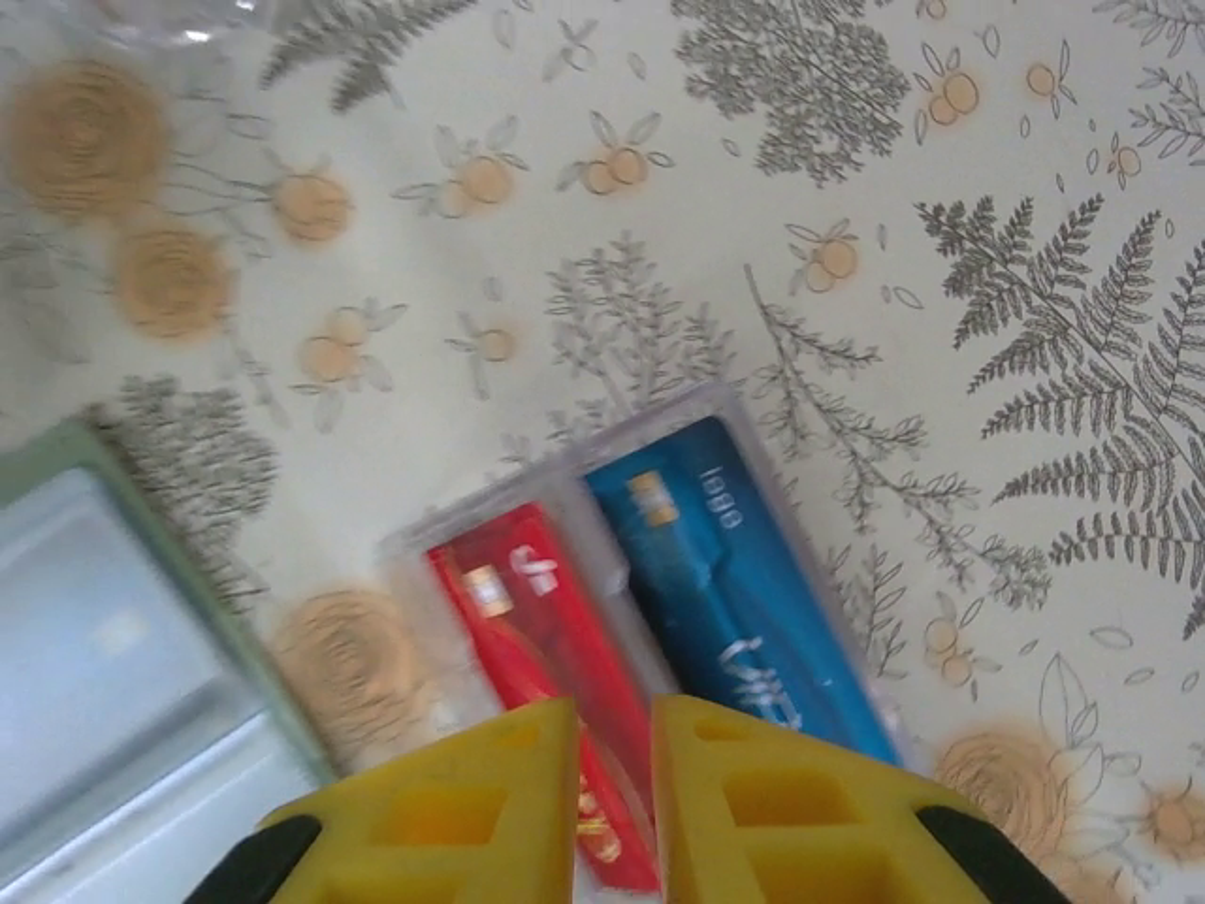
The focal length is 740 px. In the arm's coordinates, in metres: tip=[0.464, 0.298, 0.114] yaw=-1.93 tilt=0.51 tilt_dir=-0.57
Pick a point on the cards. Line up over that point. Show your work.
Cards: pixel (725, 565)
Going straight down, the gripper lands at: (585, 651)
Error right in the picture ≈ 0.027 m
Error up in the picture ≈ 0.017 m
Picture right, in the arm's axes = (cos(yaw), sin(yaw)) = (cos(-1.93), sin(-1.93)) = (-0.352, -0.936)
Picture up, in the arm's axes = (-sin(yaw), cos(yaw)) = (0.936, -0.352)
Move = error right × picture right + error up × picture up = 0.027 × (-0.352, -0.936) + 0.017 × (0.936, -0.352) = (0.006, -0.031) m
Target = tip + move = (0.464, 0.298) + (0.006, -0.031) = (0.470, 0.267) m
Length of the move = √(0.006² + (-0.031)²) = 0.032 m
Lined up before moving (within 0.02 m)? 0.032 ≥ 0.02, so no
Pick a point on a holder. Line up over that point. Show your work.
Holder: pixel (113, 622)
Going straight down, the gripper lands at: (585, 651)
Error right in the picture ≈ -0.107 m
Error up in the picture ≈ 0.003 m
Picture right, in the arm's axes = (cos(yaw), sin(yaw)) = (cos(-1.93), sin(-1.93)) = (-0.352, -0.936)
Picture up, in the arm's axes = (-sin(yaw), cos(yaw)) = (0.936, -0.352)
Move = error right × picture right + error up × picture up = -0.107 × (-0.352, -0.936) + 0.003 × (0.936, -0.352) = (0.040, 0.099) m
Target = tip + move = (0.464, 0.298) + (0.040, 0.099) = (0.504, 0.397) m
Length of the move = √(0.040² + 0.099²) = 0.107 m
Lined up before moving (within 0.02 m)? 0.107 ≥ 0.02, so no
